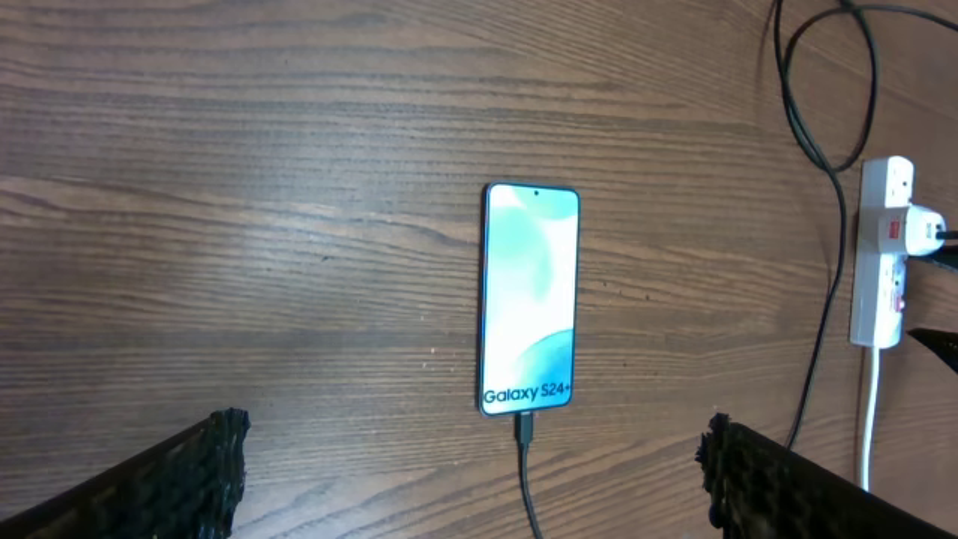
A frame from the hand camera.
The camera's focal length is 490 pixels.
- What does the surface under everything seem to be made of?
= It looks like wood, or a wood-effect laminate, with a brown grain.
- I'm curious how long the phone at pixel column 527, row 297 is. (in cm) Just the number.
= 15.6
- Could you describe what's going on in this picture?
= A Galaxy S24+ phone lies face up on a brown wood-grain surface with a dark cable running from its bottom edge. To the right are a white power strip with a plug in it and some looped black cable. Dark gripper fingers reach in from the lower corners.
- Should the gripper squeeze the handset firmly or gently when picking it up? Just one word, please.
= Gently
